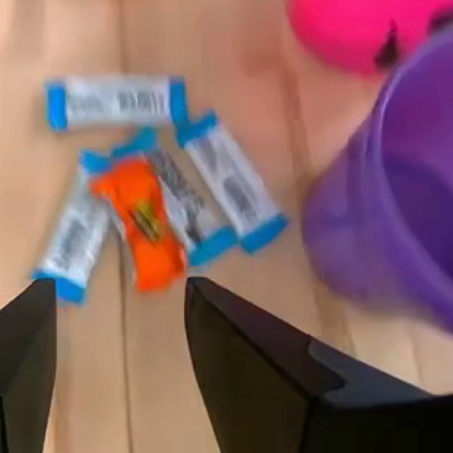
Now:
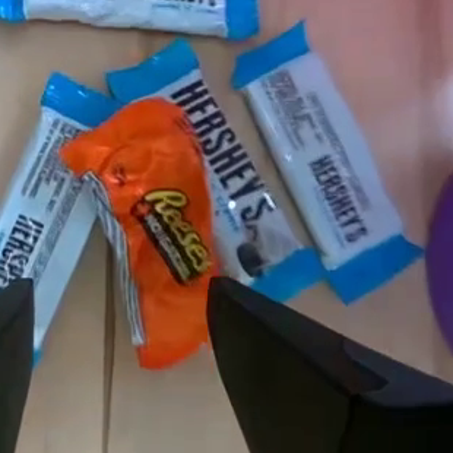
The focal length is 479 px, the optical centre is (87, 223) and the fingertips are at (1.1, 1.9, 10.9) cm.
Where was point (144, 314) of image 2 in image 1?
[136, 263]
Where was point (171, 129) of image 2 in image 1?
[143, 171]
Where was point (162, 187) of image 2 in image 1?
[141, 200]
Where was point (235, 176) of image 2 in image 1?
[183, 192]
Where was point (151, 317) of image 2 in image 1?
[140, 264]
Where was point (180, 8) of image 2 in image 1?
[145, 112]
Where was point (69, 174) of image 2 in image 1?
[93, 199]
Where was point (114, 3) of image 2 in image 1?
[111, 114]
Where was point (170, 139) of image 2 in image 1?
[143, 176]
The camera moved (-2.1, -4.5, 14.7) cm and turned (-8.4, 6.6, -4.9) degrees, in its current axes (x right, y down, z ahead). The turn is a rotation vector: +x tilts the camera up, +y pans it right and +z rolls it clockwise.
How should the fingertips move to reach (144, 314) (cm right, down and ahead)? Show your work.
In image 1: (136, 263)
Lens distortion: small
Without the rotation = (136, 263) rotated by (8.4, -6.6, 4.9) degrees = (80, 194)
Shift in y = 194 - 314 = -120 px
Pixels from centre = 194 - 223 = -29 px
Depth = (focal length * move down - pixels from centre * move ahead) / shift = (479 * (-4.5) - (-29) * 14.7) / (-120) = (-2155.5 - (-426.3)) / (-120) = -1729.2 / (-120) = 14.4 cm
Right of the camera = (x - centre x) * depth / focal length = (144 - 87) * 14.4 / 479 = 1.7 cm
Down from the camera = (y - centre y) * depth / focal length = (314 - 223) * 14.4 / 479 = 2.7 cm
Offset = (right, down, depth) - fingertips = (1.7, 2.7, 14.4) - (1.1, 1.9, 10.9) = (0.6, 0.8, 3.5) cm
Is that point where the fingertips would close? no
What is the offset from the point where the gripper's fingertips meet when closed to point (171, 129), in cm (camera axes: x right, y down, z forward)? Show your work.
In image 1: (143, 171)
Lens distortion: small
Without the rotation = (143, 171) rotated by (8.4, -6.6, 4.9) degrees = (96, 102)
Shift in x = 96 - 171 = -75 px
Pixels from centre = 96 - 87 = 9 px
Depth = (focal length * move right - pixels from centre * move ahead) / shift = (479 * (-2.1) - 9 * 14.7) / (-75) = (-1005.9 - 132.3) / (-75) = -1138.2 / (-75) = 15.2 cm
Right of the camera = (x - centre x) * depth / focal length = (171 - 87) * 15.2 / 479 = 2.7 cm
Down from the camera = (y - centre y) * depth / focal length = (129 - 223) * 15.2 / 479 = -3.0 cm
Offset = (right, down, depth) - fingertips = (2.7, -3.0, 15.2) - (1.1, 1.9, 10.9) = (1.6, -4.9, 4.3) cm
Is that point where the fingertips would close? no
